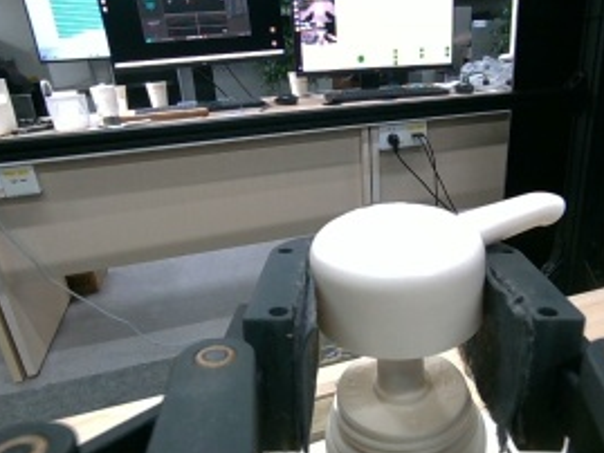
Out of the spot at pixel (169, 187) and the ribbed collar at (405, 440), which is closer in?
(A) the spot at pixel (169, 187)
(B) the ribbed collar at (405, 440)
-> (B) the ribbed collar at (405, 440)
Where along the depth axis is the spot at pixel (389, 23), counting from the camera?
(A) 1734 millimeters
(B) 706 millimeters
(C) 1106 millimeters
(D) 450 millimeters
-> (A) 1734 millimeters
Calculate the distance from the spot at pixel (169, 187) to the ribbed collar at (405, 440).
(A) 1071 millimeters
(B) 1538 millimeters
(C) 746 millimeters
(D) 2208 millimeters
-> (B) 1538 millimeters
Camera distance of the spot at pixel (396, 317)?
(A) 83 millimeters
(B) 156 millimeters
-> (A) 83 millimeters
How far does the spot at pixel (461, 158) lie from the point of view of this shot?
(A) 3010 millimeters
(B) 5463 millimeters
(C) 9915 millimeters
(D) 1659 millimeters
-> (D) 1659 millimeters
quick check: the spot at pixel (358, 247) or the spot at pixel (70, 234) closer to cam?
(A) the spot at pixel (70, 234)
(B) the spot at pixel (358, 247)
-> (B) the spot at pixel (358, 247)
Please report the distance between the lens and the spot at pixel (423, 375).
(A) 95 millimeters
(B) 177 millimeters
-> (A) 95 millimeters
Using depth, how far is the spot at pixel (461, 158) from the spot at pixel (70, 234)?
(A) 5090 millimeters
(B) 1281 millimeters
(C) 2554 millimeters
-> (B) 1281 millimeters
